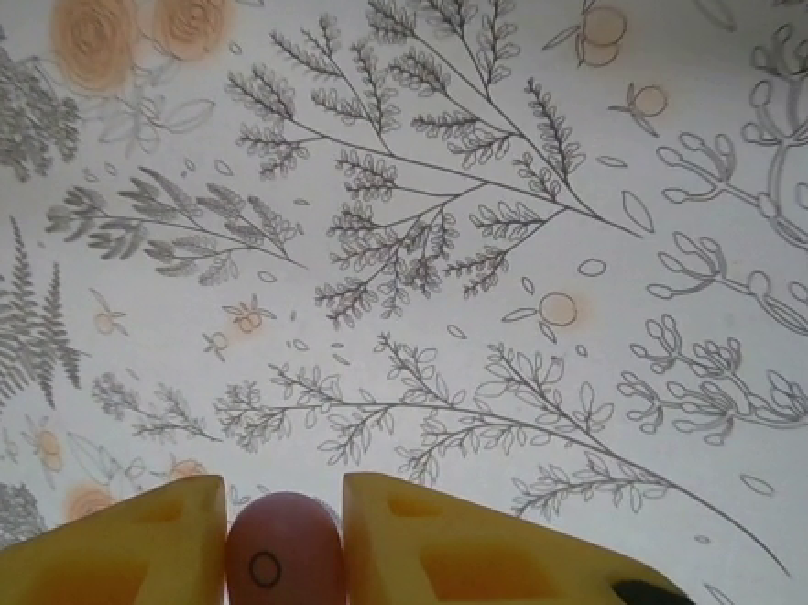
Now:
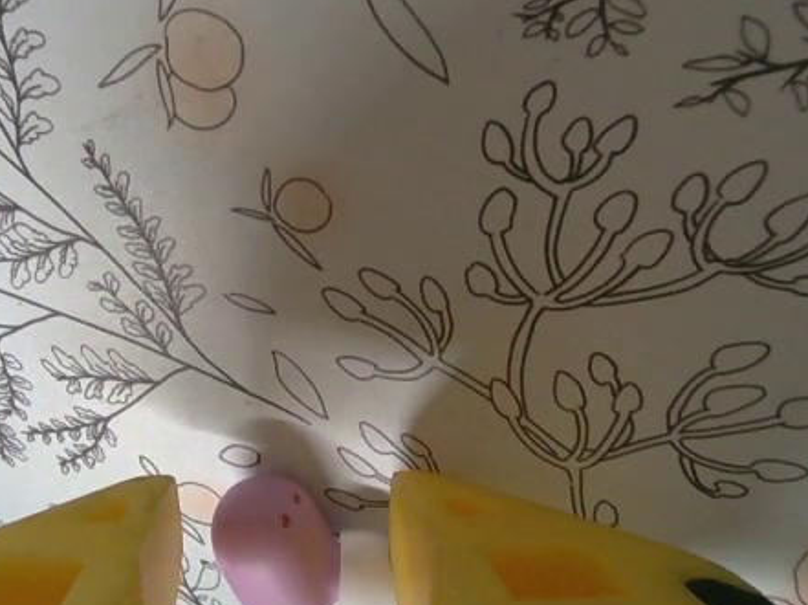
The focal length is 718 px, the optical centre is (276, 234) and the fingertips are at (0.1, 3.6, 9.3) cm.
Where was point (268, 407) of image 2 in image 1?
[616, 229]
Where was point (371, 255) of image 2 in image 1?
[687, 124]
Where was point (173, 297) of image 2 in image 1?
[565, 163]
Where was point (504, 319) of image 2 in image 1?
[765, 154]
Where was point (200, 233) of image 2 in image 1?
[588, 123]
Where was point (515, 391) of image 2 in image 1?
[773, 199]
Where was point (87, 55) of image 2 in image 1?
[538, 34]
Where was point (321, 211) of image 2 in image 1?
[660, 103]
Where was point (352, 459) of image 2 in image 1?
[667, 259]
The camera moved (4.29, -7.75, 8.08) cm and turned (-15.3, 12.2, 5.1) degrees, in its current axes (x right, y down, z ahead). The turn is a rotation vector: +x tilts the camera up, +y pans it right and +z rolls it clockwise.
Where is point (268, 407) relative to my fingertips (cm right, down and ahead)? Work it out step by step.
Match in image 1: (616, 229)
Lens distortion: small
Without the rotation = (616, 229) rotated by (15.3, -12.2, -5.1) degrees = (443, 16)
Disparity in y = 16 − 407 = -391 px
Pixels from centre = 16 − 234 = -218 px
Depth = (focal length × move down − pixels from centre × move ahead) ÷ disparity = (718 × (-7.75) − (-218) × 8.08) ÷ (-391) = (-5564.5 − (-1761.44)) ÷ (-391) = -3803.06 ÷ (-391) = 9.7 cm
Right of the camera = (x − centre x) × depth ÷ focal length = (268 − 276) × 9.7 ÷ 718 = -0.1 cm
Down from the camera = (y − centre y) × depth ÷ focal length = (407 − 234) × 9.7 ÷ 718 = 2.3 cm
Offset = (right, down, depth) − fingertips = (-0.1, 2.3, 9.7) − (0.1, 3.6, 9.3) = (-0.2, -1.3, 0.4) cm
Would the fingertips close on that exact spot? maybe
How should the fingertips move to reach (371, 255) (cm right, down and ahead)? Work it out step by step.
Match in image 1: (687, 124)
Lens distortion: small
Without the rotation = (687, 124) rotated by (15.3, -12.2, -5.1) degrees = (508, -96)
Disparity in y = -96 − 255 = -351 px
Pixels from centre = -96 − 234 = -330 px
Depth = (focal length × move down − pixels from centre × move ahead) ÷ disparity = (718 × (-7.75) − (-330) × 8.08) ÷ (-351) = (-5564.5 − (-2666.4)) ÷ (-351) = -2898.1 ÷ (-351) = 8.3 cm
Right of the camera = (x − centre x) × depth ÷ focal length = (371 − 276) × 8.3 ÷ 718 = 1.1 cm
Down from the camera = (y − centre y) × depth ÷ focal length = (255 − 234) × 8.3 ÷ 718 = 0.2 cm
Offset = (right, down, depth) − fingertips = (1.1, 0.2, 8.3) − (0.1, 3.6, 9.3) = (1.0, -3.4, -1.0) cm
Would the fingertips close on that exact spot? no
